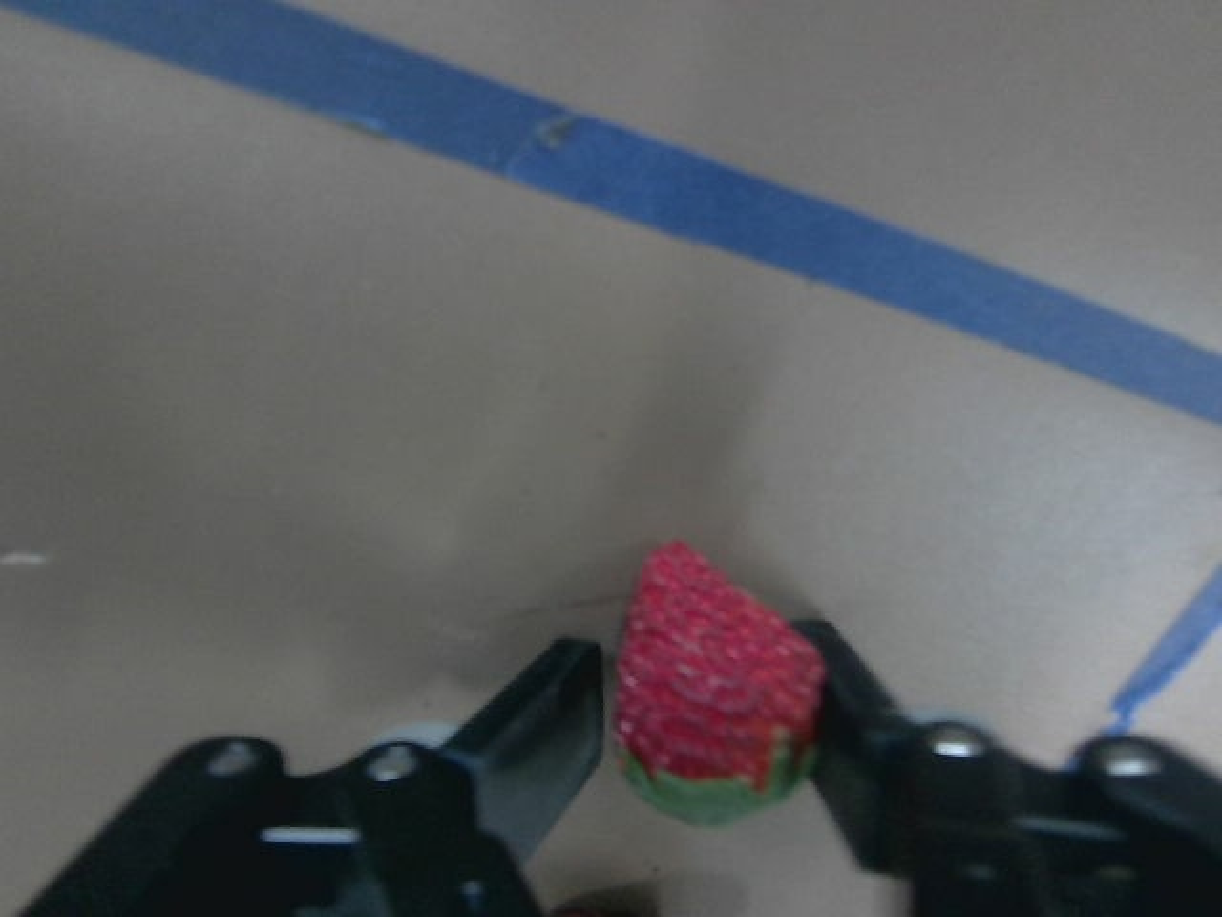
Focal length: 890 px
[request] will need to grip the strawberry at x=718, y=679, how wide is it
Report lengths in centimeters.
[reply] Approx. 2.7 cm.
